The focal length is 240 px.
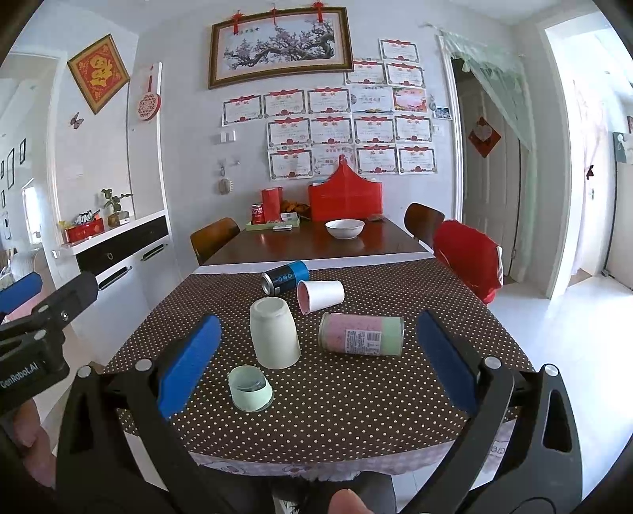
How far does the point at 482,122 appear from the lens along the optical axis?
185.9cm

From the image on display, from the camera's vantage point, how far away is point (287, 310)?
1.202 ft

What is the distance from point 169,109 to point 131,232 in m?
0.956

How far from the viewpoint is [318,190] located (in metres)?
1.352

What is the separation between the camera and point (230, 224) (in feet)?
4.431

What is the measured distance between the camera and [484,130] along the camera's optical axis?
1.863 meters

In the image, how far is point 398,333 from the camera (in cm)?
34.7

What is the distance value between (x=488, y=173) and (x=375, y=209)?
5.491 ft

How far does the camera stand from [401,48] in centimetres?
120.7

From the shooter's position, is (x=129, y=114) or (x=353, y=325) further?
(x=129, y=114)

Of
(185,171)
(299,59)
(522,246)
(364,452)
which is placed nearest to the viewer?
(364,452)

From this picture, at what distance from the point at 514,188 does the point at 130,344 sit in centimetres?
277.9

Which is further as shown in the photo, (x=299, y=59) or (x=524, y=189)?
(x=524, y=189)

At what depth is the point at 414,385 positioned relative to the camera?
0.999 feet

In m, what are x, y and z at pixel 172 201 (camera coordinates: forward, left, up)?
(1.587, 1.100, 0.340)

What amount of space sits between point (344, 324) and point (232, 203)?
1.431 metres

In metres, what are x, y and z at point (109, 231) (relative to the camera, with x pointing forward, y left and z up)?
(0.997, 1.170, 0.089)

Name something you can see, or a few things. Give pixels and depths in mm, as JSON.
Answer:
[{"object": "pink-and-green canister", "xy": [362, 334], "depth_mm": 359}, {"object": "blue can", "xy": [286, 277], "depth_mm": 603}, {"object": "tipped white paper cup", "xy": [321, 295], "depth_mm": 508}, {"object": "small pale-green lid", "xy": [250, 388], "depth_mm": 277}, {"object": "brown polka-dot tablecloth", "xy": [356, 411], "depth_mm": 275}, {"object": "cream ceramic cup", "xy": [274, 333], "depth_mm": 349}]
